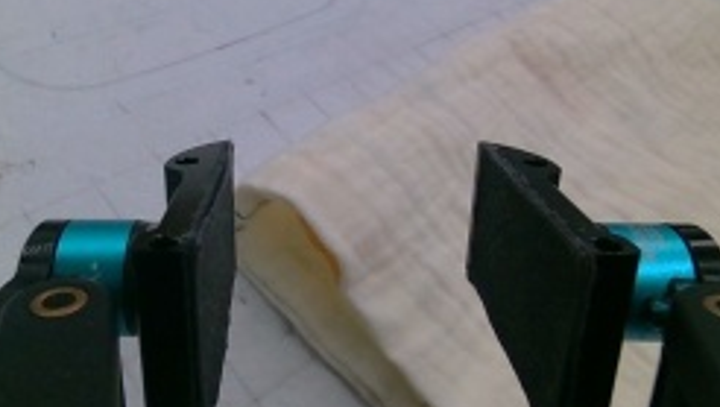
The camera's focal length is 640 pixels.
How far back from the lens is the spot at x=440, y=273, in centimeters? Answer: 18.5cm
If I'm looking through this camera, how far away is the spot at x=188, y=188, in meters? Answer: 0.085m
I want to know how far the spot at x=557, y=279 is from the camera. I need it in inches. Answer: 3.2in
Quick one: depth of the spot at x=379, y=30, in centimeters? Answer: 25.1cm
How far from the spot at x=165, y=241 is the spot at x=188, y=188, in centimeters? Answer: 1.4cm
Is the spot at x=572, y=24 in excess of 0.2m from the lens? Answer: yep
